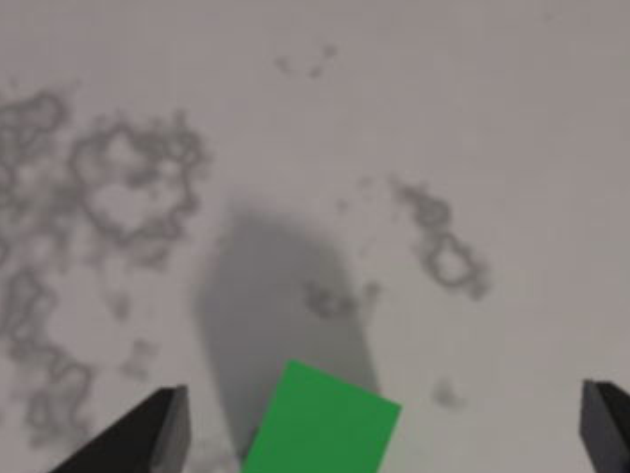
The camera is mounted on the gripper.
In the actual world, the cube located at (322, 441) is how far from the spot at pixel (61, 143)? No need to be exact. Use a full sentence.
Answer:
Taking depth into account, the cube located at (322, 441) and the spot at pixel (61, 143) are 0.12 m apart.
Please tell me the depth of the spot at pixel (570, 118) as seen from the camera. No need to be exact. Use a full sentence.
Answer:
The camera sees the spot at pixel (570, 118) at a depth of 0.27 m.
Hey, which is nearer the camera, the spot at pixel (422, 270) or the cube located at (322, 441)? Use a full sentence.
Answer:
Comparing the spot at pixel (422, 270) with the cube located at (322, 441), the nearer to the camera is the cube located at (322, 441).
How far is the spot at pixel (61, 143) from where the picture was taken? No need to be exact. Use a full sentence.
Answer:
The spot at pixel (61, 143) has a depth from the camera of 0.26 m.
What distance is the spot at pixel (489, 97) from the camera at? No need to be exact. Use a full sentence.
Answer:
From the lens, the spot at pixel (489, 97) is about 0.27 m away.
